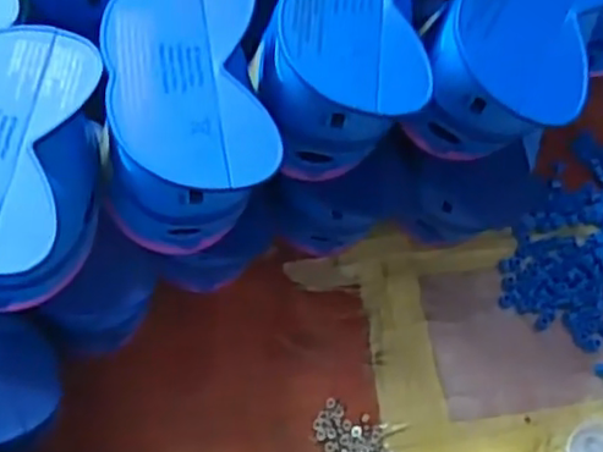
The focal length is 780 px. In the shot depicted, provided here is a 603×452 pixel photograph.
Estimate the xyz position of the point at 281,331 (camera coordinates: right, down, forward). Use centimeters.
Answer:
(-1.0, 5.8, 41.8)

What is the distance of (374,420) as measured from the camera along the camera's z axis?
0.391 meters

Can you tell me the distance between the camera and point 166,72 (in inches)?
11.47

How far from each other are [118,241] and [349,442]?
0.497 feet

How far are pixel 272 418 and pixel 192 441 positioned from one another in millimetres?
42

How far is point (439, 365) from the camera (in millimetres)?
400

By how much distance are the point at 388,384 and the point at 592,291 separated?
4.72 inches

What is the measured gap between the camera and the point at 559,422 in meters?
0.388

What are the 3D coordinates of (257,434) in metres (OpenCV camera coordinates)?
(-0.022, 0.108, 0.396)

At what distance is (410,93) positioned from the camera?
0.941ft

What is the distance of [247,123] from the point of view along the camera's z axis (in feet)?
0.941

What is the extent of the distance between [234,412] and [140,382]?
0.051 metres

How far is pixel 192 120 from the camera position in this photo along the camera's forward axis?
0.285 meters

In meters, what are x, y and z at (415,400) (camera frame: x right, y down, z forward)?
(0.059, 0.090, 0.394)

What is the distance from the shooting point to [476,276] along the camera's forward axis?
42.1cm

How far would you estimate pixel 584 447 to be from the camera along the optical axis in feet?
1.252

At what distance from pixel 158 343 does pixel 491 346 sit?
17.7 cm
